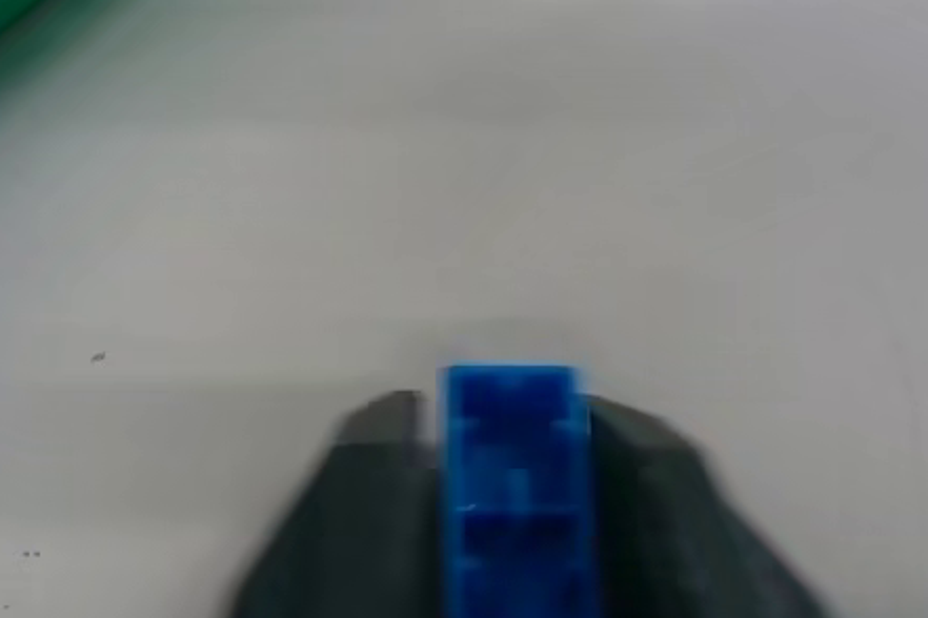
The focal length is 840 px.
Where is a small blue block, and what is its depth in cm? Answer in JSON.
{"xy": [518, 509], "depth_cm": 8.4}
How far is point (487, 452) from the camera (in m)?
0.088
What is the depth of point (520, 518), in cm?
8.4
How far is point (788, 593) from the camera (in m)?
0.067
